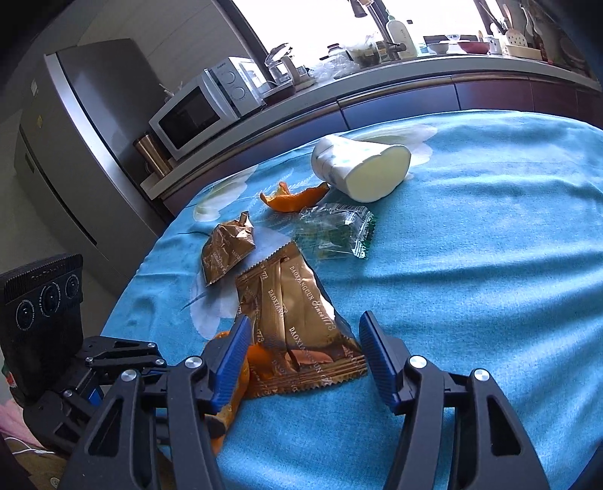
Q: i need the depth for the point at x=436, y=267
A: Approximately 0.121 m
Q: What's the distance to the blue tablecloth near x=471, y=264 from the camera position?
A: Approximately 0.110 m
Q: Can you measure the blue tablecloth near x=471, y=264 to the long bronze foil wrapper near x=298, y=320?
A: Approximately 0.108 m
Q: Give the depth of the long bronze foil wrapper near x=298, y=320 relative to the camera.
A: Approximately 0.127 m
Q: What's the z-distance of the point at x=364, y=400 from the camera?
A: Approximately 0.094 m
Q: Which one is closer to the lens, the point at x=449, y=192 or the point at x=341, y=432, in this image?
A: The point at x=341, y=432
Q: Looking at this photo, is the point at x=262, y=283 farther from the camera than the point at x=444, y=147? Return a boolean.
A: False
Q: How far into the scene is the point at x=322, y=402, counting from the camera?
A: Approximately 0.103 m
